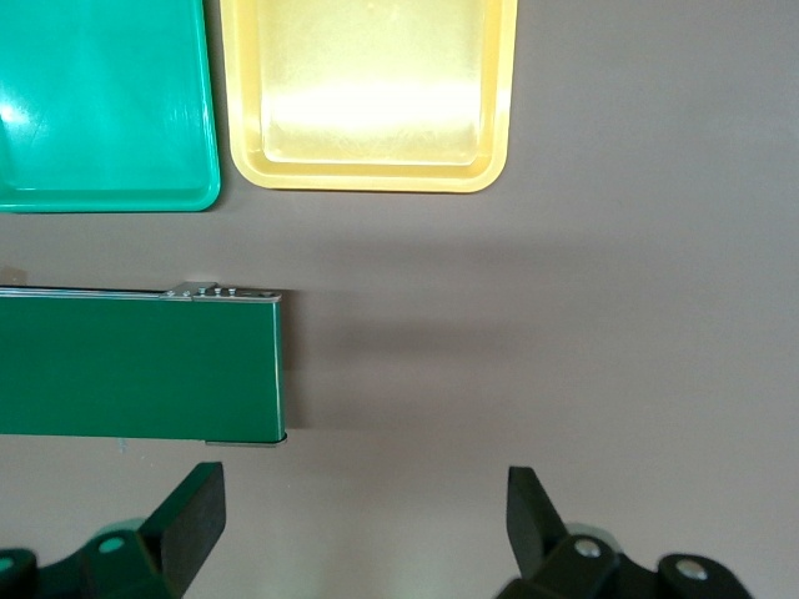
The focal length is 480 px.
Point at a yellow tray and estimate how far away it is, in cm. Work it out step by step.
Location: (356, 94)
Edge pixels: (227, 96), (509, 96)
Span in pixels = 509 - 227 = 282 px
Physical span ≈ 26.4 cm
Distance = focal length * physical span / span in pixels = 480 * 26.4 / 282 = 44.9 cm
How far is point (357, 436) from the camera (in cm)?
56.9
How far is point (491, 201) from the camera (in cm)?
49.7
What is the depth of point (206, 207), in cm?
50.3
